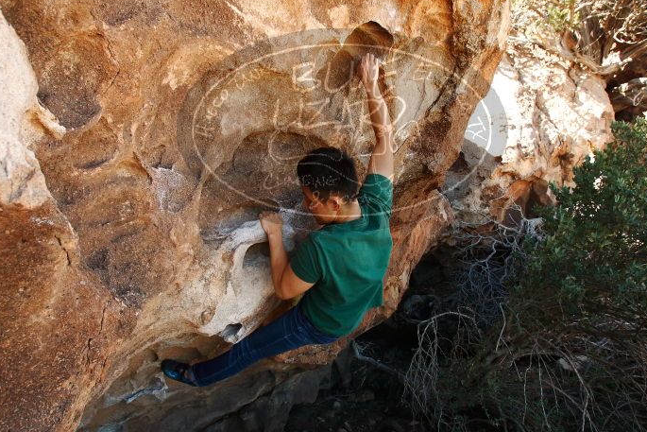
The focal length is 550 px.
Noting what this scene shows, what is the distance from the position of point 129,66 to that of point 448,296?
3.47 meters

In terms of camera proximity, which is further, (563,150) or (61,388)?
(563,150)

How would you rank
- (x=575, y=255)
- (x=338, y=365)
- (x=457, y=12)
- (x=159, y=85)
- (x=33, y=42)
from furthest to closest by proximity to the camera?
(x=338, y=365) > (x=575, y=255) > (x=457, y=12) > (x=159, y=85) > (x=33, y=42)

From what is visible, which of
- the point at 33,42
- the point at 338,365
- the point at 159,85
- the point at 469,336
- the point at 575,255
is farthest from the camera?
the point at 338,365

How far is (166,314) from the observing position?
6.62ft

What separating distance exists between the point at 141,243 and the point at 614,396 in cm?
284

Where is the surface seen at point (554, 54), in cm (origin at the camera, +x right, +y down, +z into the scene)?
(209, -146, 497)

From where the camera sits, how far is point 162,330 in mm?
2135

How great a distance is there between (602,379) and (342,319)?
1.90 metres

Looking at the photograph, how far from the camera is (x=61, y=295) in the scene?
153 centimetres

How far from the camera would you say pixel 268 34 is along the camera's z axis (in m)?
1.92

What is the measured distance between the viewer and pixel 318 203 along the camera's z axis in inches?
81.7

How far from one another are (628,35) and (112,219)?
5332 mm

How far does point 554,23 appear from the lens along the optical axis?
15.9 feet

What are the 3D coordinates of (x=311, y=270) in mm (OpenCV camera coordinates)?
(-46, 207, 2080)

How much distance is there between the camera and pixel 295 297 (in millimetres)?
2501

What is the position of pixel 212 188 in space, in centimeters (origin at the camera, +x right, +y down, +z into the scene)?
(-42, -10, 215)

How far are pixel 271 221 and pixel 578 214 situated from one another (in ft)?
6.43

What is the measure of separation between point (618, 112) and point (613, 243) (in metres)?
3.42

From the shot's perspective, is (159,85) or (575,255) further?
(575,255)

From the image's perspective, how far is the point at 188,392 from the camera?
305cm

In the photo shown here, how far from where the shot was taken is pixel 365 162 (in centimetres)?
252

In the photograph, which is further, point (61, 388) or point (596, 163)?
point (596, 163)
